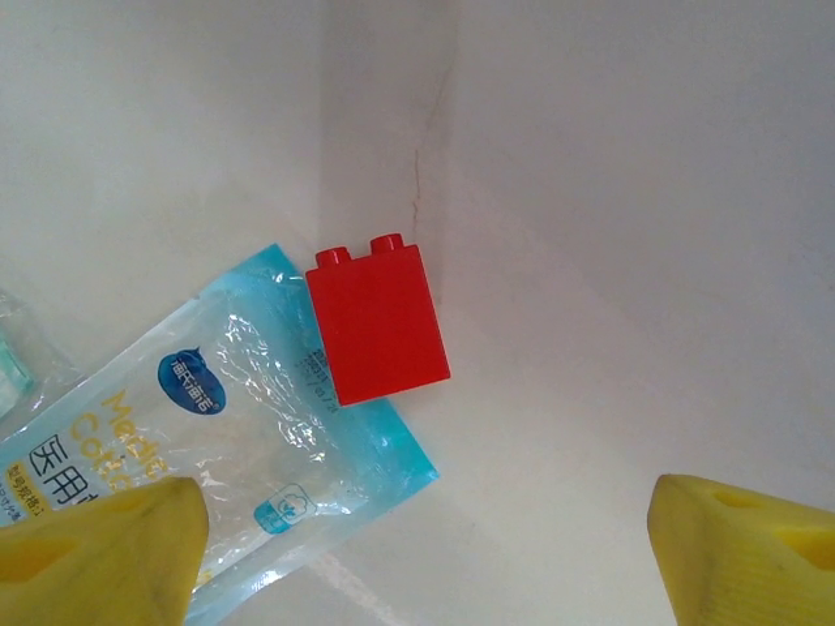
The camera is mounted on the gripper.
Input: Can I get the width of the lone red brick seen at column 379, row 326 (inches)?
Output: 1.3in
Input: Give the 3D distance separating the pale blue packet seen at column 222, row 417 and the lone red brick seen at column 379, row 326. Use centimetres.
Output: 6.0cm
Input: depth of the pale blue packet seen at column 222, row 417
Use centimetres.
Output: 16.1cm
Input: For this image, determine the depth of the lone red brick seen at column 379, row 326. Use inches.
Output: 5.7in
